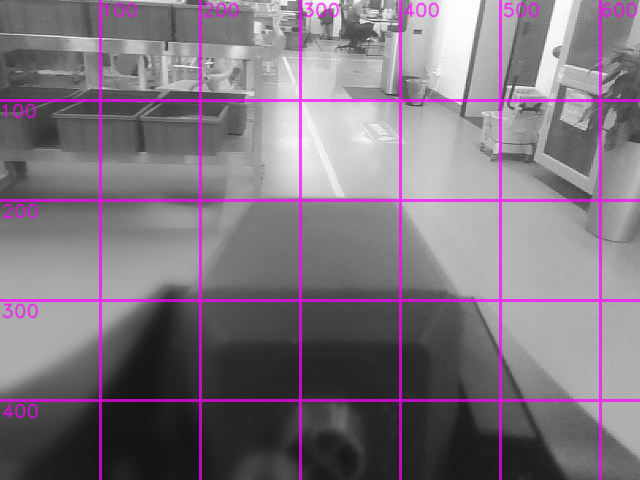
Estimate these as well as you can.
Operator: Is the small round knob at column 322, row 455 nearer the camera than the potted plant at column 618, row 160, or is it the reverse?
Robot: the small round knob
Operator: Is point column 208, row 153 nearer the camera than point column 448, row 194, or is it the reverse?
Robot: point column 208, row 153
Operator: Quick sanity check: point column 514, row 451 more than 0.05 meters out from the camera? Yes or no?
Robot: yes
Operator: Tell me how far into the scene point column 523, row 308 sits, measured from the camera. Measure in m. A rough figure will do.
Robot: roughly 1.9 meters
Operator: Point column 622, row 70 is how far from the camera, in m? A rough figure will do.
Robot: roughly 2.3 meters
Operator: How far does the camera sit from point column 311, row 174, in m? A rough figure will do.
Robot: roughly 3.2 meters
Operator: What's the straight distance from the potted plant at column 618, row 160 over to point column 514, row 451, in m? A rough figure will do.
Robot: roughly 2.7 meters
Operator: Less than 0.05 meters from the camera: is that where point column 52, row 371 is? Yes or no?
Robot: no
